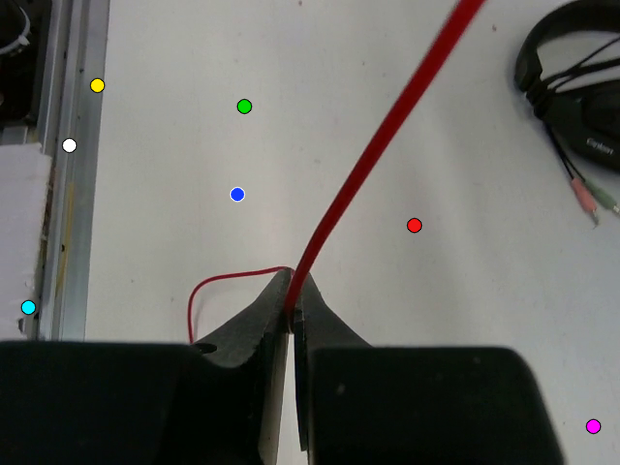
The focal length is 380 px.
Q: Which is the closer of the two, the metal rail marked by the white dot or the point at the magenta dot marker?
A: Going with the point at the magenta dot marker.
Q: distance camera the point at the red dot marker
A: The point at the red dot marker sits about 33.8 cm away.
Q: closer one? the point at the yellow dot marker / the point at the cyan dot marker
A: The point at the cyan dot marker.
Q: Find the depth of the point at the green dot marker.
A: The point at the green dot marker sits about 37.4 cm away.
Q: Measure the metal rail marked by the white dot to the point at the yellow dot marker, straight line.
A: Looks like 7.4 cm.
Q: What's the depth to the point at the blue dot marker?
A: It's about 34.3 cm away.
